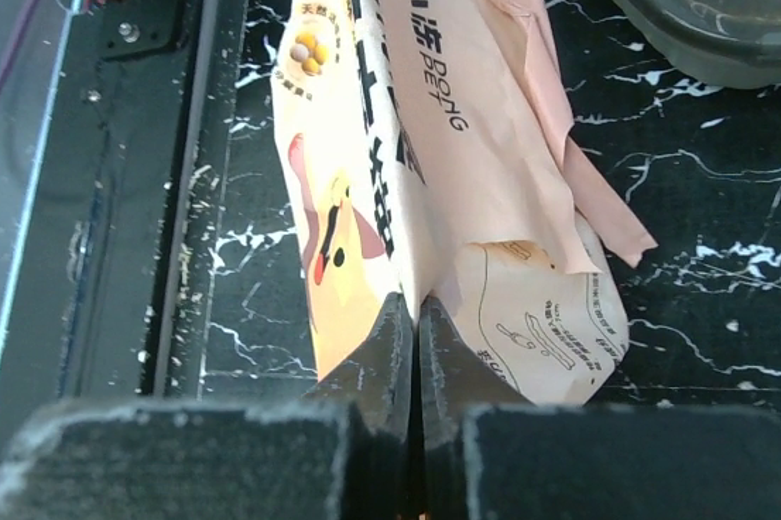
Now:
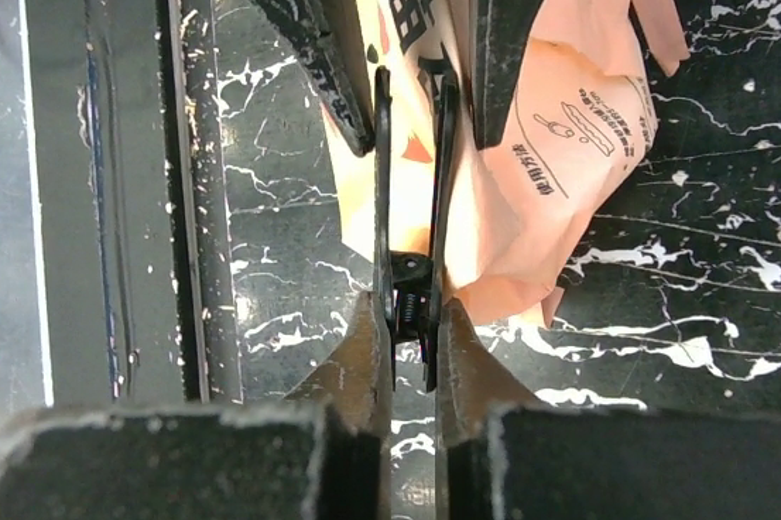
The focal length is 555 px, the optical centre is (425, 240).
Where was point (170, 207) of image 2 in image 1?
[143, 355]
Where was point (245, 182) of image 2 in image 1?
[226, 343]
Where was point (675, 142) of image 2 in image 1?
[661, 370]
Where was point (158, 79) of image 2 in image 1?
[159, 226]
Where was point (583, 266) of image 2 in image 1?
hidden
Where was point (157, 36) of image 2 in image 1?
[167, 185]
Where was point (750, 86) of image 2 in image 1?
[733, 326]
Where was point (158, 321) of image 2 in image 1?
hidden
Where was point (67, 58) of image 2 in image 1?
[73, 193]
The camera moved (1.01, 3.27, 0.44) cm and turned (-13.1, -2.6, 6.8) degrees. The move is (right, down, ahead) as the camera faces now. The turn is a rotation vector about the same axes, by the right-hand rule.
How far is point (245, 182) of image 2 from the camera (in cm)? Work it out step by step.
In image 1: (226, 343)
Lens distortion: small
Corrected for the turn = (226, 343) rotated by (13.1, 2.6, -6.8) degrees = (263, 235)
Disparity in y = 235 - 182 = 53 px
Pixels from centre = 235 - 240 = -5 px
Depth = (focal length * move down - pixels from centre * move ahead) / disparity = (555 * 3.27 - (-5) * 0.44) / 53 = (1814.85 - (-2.2)) / 53 = 1817.05 / 53 = 34.3 cm
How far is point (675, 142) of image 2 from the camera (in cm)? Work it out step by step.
In image 1: (661, 370)
Lens distortion: small
Corrected for the turn = (661, 370) rotated by (13.1, 2.6, -6.8) degrees = (692, 212)
Disparity in y = 212 - 142 = 70 px
Pixels from centre = 212 - 240 = -28 px
Depth = (focal length * move down - pixels from centre * move ahead) / disparity = (555 * 3.27 - (-28) * 0.44) / 70 = (1814.85 - (-12.32)) / 70 = 1827.17 / 70 = 26.1 cm
